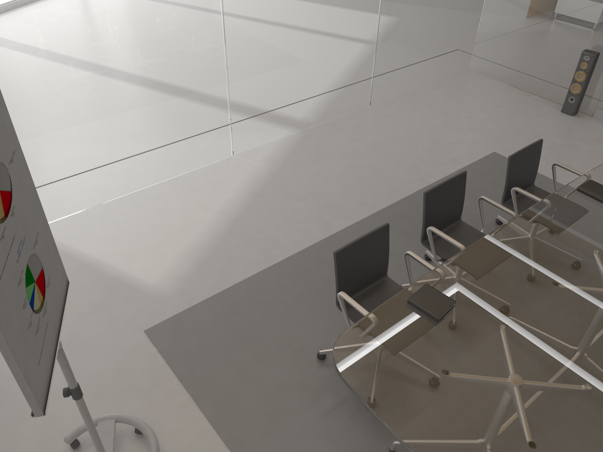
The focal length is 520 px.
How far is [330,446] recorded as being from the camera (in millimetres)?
2777

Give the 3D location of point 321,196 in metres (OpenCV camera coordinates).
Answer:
(0.18, -0.26, 4.60)

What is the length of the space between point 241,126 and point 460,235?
243 cm

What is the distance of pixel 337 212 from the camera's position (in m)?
4.42

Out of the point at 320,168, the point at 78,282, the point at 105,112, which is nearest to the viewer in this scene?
the point at 78,282

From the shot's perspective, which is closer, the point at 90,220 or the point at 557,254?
the point at 557,254

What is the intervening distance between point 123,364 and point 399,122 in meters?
3.91

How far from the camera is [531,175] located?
3.93m

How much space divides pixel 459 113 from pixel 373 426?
162 inches

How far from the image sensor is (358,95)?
585 cm

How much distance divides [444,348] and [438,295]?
0.31 metres

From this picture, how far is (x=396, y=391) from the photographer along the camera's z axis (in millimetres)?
2219

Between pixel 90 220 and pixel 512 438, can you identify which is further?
pixel 90 220

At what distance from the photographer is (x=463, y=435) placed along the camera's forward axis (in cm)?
207

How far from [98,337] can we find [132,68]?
2.05m

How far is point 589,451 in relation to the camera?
2026 mm

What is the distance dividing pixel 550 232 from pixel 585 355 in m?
0.92

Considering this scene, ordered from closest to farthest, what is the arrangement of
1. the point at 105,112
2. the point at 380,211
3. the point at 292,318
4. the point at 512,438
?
the point at 512,438
the point at 292,318
the point at 105,112
the point at 380,211

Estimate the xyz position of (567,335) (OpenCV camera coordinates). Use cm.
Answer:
(126, 52, 248)

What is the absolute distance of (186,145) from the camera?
4712 mm

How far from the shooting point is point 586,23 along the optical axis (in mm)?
5617

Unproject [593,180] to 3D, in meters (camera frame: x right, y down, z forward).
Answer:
(1.99, -0.31, 3.55)

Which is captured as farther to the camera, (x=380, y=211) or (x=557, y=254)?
(x=380, y=211)
